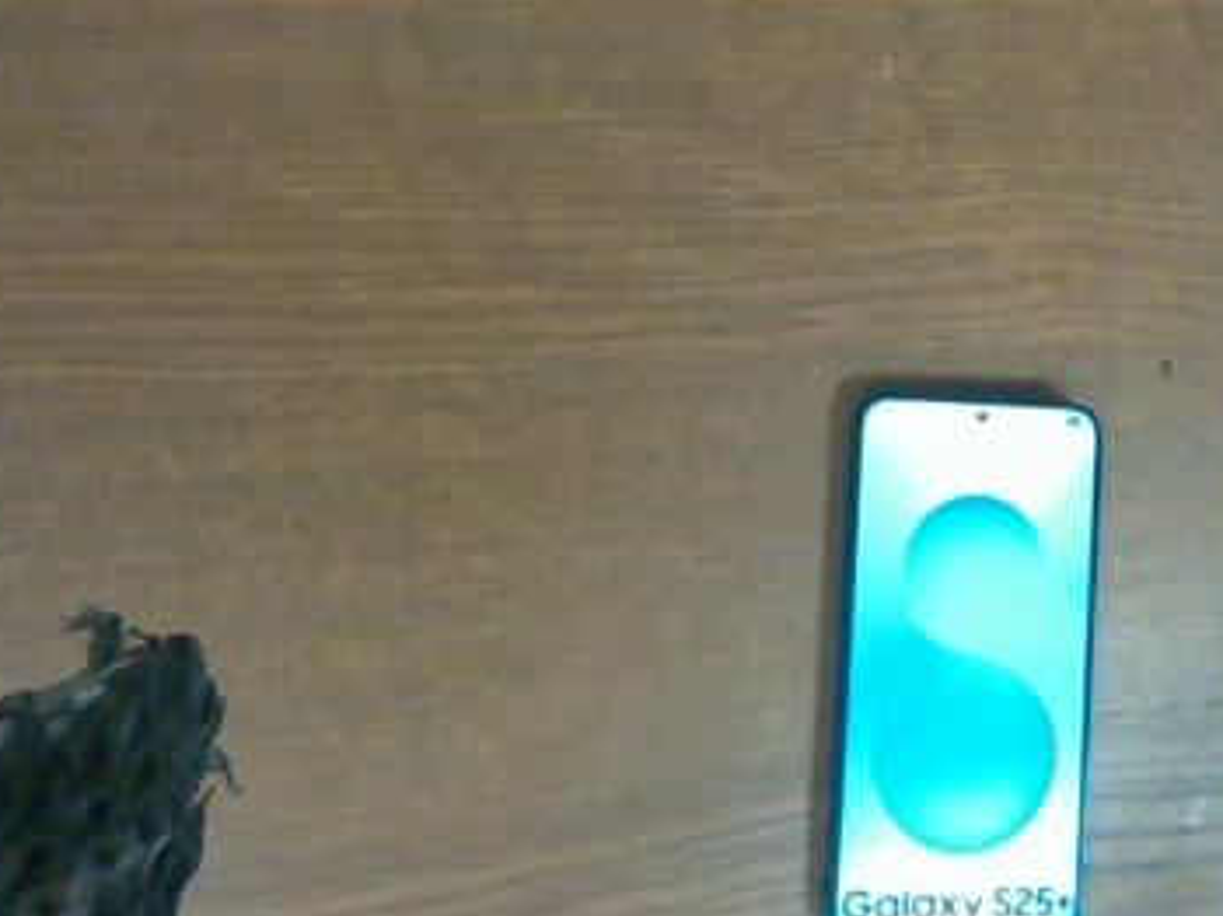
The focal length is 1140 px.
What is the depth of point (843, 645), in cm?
32.8
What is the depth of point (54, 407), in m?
0.295
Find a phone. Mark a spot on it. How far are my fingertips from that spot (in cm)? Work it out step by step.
Where the fingertips would meet: pixel (749, 722), depth ≈ 9.5 cm
Phone: pixel (973, 526), depth ≈ 33.2 cm
Ahead = object depth - fingertip depth = 33.2 - 9.5 = 23.7 cm
Right of the fingertips ≈ 6.3 cm
Down from the fingertips ≈ 2.6 cm
Distance = √(ahead² + right² + down²) = √(23.7² + 6.3² + 2.6²) = 24.7 cm
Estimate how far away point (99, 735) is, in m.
0.081
